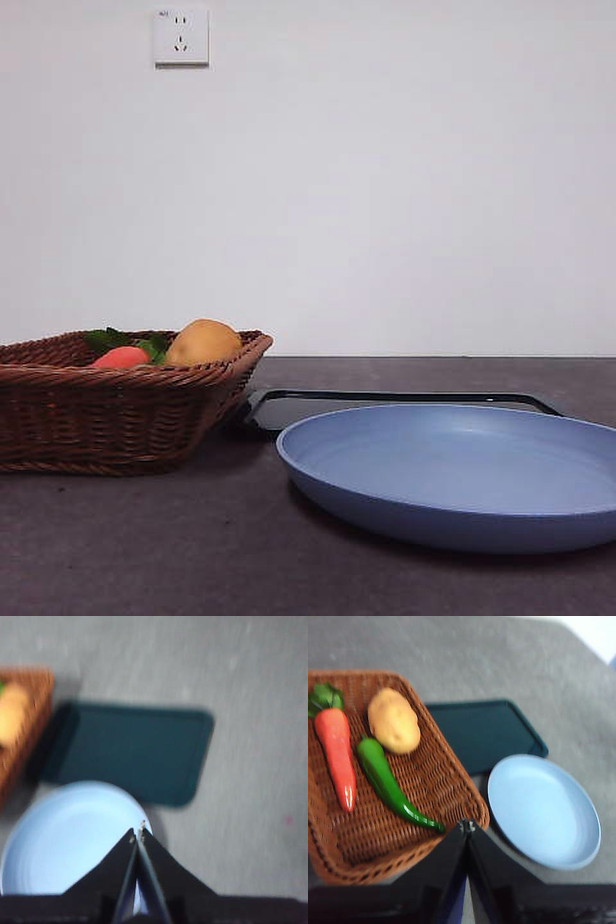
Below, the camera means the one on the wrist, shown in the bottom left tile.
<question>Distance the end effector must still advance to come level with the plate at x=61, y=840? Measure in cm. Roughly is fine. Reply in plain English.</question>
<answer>The fingertips would come level with the plate at x=61, y=840 after a forward move of 24 centimetres.</answer>
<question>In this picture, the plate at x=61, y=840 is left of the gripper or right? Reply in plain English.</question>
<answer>Horizontally, the plate at x=61, y=840 is offset from the gripper to the left.</answer>
